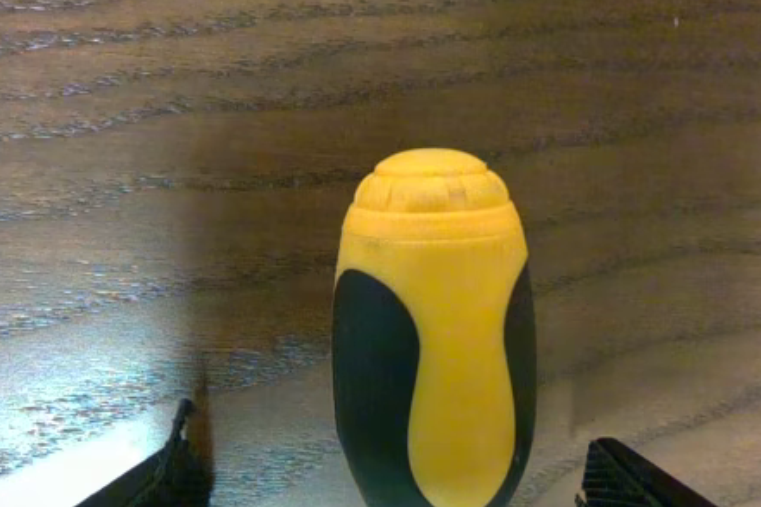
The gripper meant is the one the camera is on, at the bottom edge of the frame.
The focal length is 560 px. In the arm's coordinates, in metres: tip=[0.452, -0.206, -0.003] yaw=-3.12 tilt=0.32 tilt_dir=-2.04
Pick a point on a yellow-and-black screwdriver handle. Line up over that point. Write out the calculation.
Yellow-and-black screwdriver handle: at (430, 337)
Going straight down, the gripper lands at: (388, 485)
Error right in the picture: about 0.003 m
Error up in the picture: about 0.030 m
Picture right, in the arm's axes = (cos(yaw), sin(yaw)) = (cos(-3.12), sin(-3.12)) = (-1.000, -0.022)
Picture up, in the arm's axes = (-sin(yaw), cos(yaw)) = (0.022, -1.000)
Move = error right * picture right + error up * picture up = 0.003 * (-1.000, -0.022) + 0.030 * (0.022, -1.000) = (-0.002, -0.030) m
Target = tip + move = (0.452, -0.206) + (-0.002, -0.030) = (0.450, -0.236) m
Distance to move = sqrt((-0.002)^2 + (-0.030)^2) = 0.030 m
Lined up before the move (within 0.02 m)? 0.030 >= 0.02, so no
